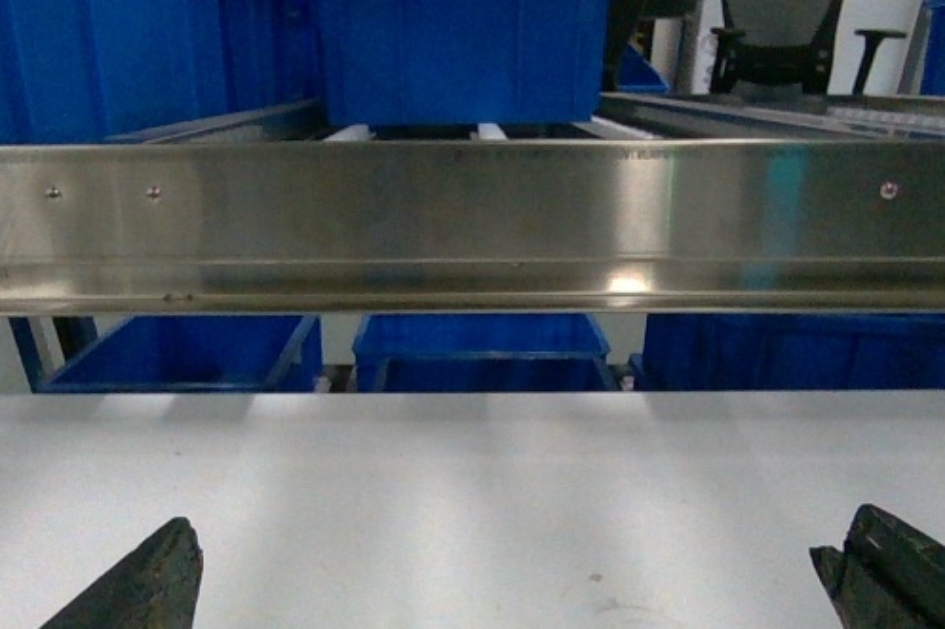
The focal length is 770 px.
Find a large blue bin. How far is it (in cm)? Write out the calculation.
Position in the image: (411, 50)
Opposite edges: (319, 45), (602, 41)
Size in the image = sqrt((602 - 319)**2 + (45 - 41)**2) = 283 px
Actual size ~ 32.4 cm
Depth = focal length * actual size / size in the image = 770 * 32.4 / 283 = 88.2 cm
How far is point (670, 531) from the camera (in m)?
0.414
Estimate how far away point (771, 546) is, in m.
0.404
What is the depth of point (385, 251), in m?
0.447
